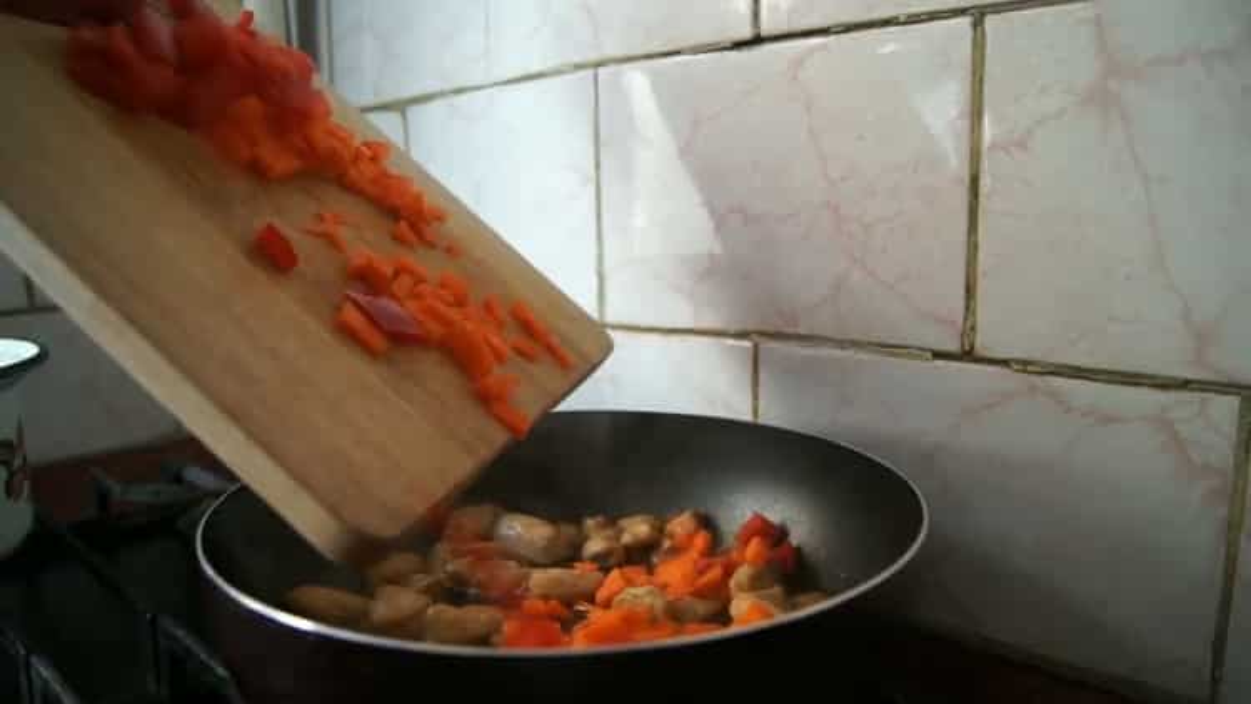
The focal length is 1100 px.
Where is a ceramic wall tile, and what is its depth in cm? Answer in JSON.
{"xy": [1041, 502], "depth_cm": 45.9}
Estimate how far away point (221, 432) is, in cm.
35.7
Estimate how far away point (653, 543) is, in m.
0.521
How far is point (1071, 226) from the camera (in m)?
0.440
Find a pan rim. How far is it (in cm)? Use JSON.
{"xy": [561, 651], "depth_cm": 33.4}
